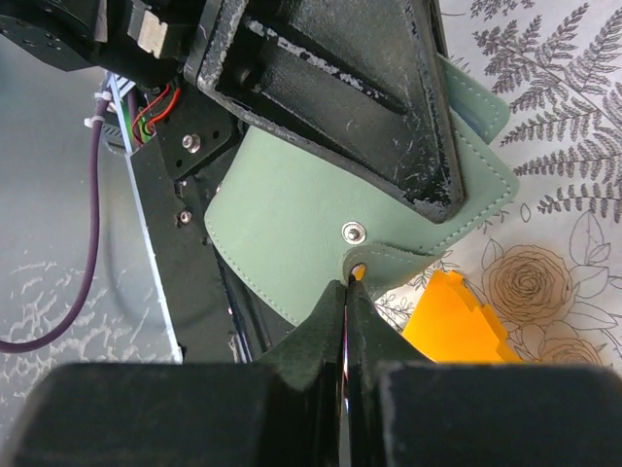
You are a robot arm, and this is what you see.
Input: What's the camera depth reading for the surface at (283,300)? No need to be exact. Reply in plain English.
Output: Close to 6 in.
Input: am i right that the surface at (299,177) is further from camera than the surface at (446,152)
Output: Yes
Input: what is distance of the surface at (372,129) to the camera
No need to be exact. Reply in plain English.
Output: Its depth is about 5 in.
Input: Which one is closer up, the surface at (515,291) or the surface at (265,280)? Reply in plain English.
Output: It looks like the surface at (265,280) is nearer.
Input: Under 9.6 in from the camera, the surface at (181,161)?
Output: No
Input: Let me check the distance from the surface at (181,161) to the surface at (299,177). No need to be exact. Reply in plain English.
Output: Just about 8 in.
